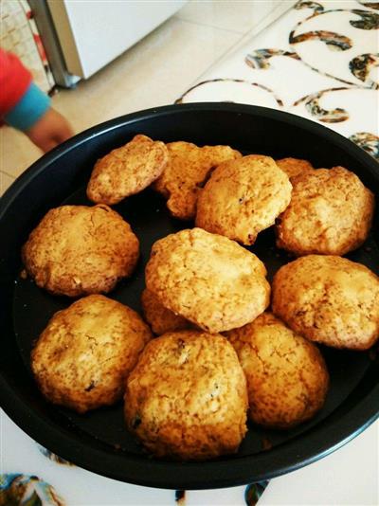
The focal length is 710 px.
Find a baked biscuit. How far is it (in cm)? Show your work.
Location: (188, 397)
Opposite edges: (182, 332), (193, 459)
Apparent size = sqrt((193 - 182)**2 + (459 - 332)**2) = 127 px
True size ~ 7.0 cm
Depth = focal length * true size / apparent size = 710 * 7.0 / 127 = 39.1 cm
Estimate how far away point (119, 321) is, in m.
0.43
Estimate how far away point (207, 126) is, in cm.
52.1
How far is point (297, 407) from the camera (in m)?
0.40
